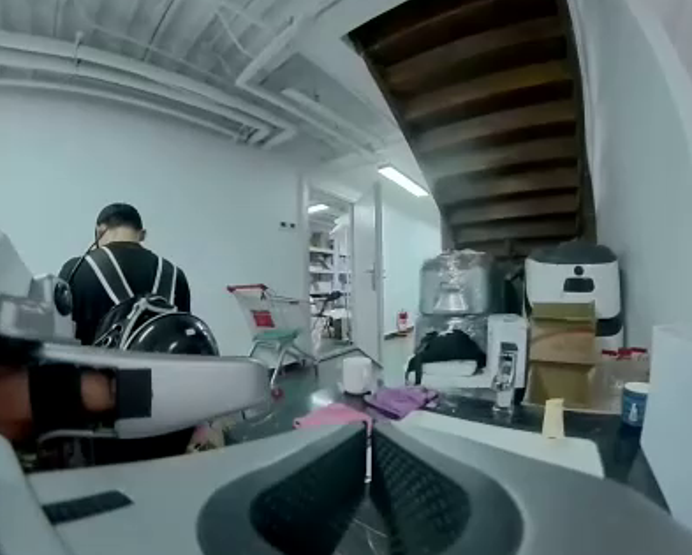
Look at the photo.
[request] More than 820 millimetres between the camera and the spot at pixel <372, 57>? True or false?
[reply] True.
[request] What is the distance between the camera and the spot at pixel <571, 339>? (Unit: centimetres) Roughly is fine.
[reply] 95 centimetres.
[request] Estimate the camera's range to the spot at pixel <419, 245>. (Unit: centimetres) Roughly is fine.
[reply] 505 centimetres.
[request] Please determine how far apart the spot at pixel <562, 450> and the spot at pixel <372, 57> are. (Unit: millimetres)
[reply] 2127 millimetres.
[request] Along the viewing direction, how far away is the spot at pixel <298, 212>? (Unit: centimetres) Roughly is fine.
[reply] 278 centimetres.
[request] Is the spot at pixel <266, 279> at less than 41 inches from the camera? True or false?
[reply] False.
